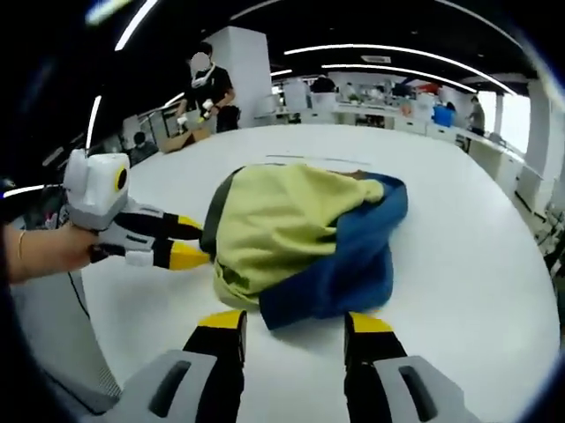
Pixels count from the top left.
Q: Out of the point at 195,215 and the point at 317,211, which one is the farther away?
A: The point at 195,215
Q: Depth estimate for the point at 425,189, please. Measure in cm.
A: 29.3 centimetres
Q: What's the camera's distance to the point at 433,188 (cm)?
A: 29.7 centimetres
